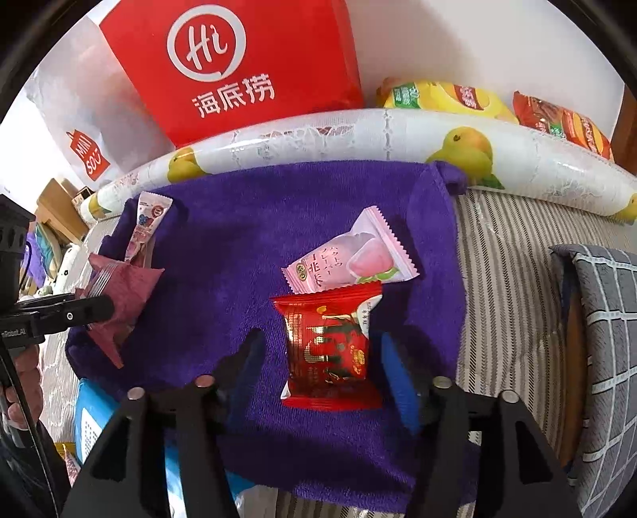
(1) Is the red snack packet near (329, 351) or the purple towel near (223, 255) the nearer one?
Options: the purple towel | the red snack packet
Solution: the red snack packet
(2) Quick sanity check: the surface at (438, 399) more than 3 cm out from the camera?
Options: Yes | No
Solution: Yes
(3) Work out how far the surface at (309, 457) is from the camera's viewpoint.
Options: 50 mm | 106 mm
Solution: 106 mm
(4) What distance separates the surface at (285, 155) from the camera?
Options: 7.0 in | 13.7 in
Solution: 7.0 in
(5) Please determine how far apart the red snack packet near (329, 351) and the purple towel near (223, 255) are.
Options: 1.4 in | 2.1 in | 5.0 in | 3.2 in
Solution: 5.0 in
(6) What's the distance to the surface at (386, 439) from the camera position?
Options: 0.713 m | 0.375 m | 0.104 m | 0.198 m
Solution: 0.104 m
